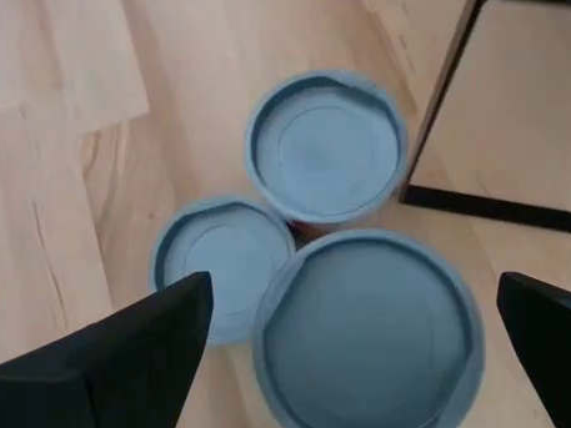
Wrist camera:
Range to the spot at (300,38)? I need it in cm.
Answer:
23.9 cm.
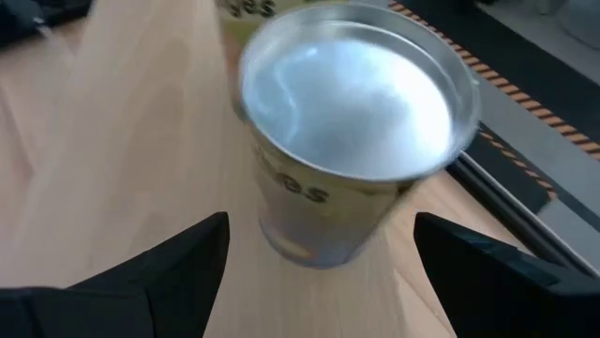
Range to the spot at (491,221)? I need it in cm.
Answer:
33.7 cm.
